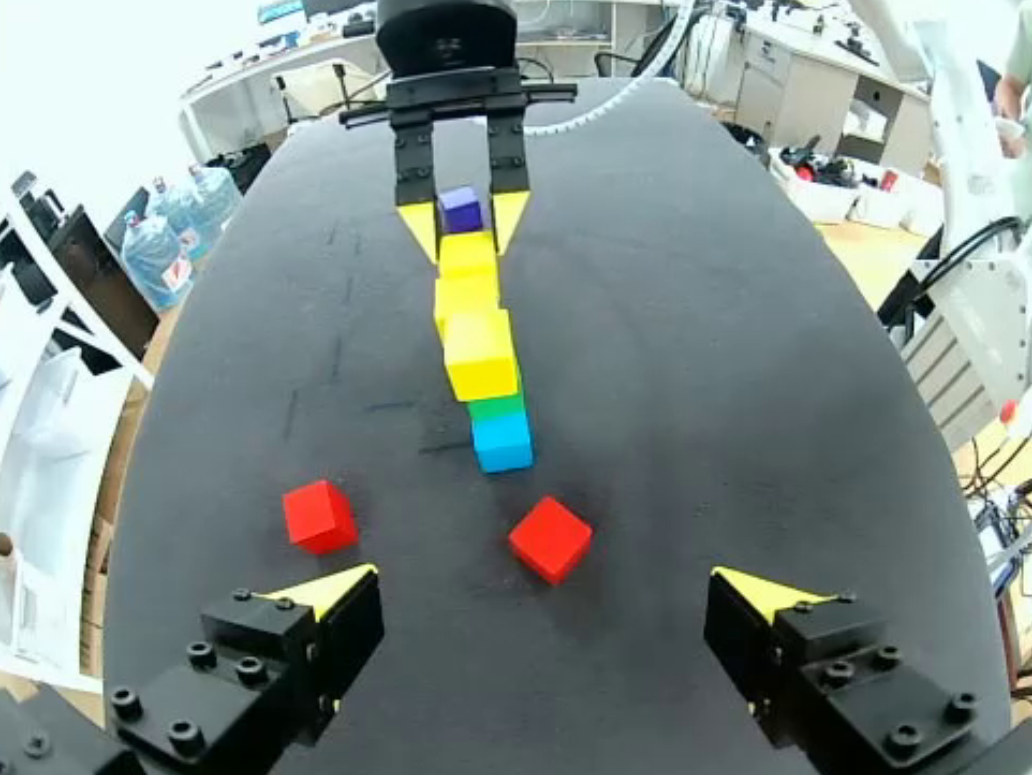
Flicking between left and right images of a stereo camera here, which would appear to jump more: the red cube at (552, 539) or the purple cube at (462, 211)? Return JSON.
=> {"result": "the red cube"}
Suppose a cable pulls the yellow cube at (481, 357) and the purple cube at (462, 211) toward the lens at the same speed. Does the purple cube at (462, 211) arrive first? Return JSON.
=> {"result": "no"}
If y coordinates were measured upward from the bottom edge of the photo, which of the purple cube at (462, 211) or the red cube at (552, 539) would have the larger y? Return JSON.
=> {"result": "the purple cube"}
